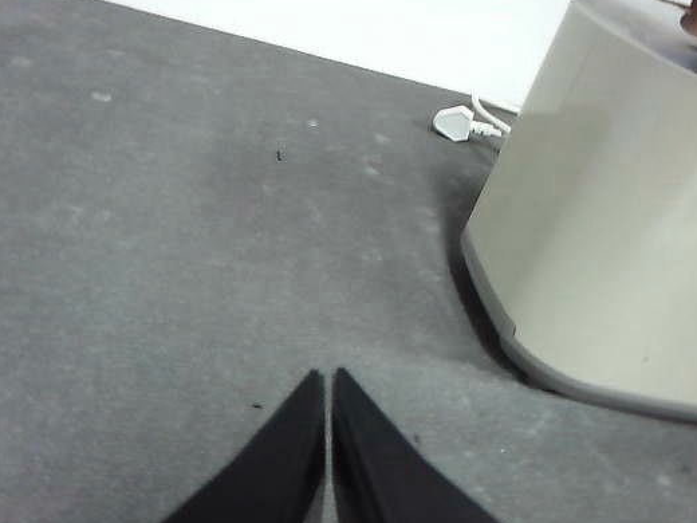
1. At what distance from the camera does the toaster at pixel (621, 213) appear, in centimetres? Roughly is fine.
27 cm
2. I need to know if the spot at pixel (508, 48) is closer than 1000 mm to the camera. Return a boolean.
true
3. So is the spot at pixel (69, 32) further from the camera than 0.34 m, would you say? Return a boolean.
true
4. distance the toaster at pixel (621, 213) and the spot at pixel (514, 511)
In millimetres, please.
136 mm
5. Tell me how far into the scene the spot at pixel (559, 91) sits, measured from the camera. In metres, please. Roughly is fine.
0.31 m
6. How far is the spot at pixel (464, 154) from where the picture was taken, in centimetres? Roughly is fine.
59 cm
